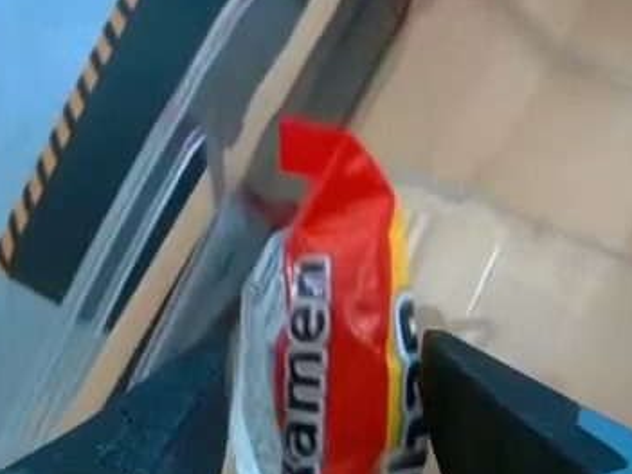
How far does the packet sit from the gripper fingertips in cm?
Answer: 2.2 cm
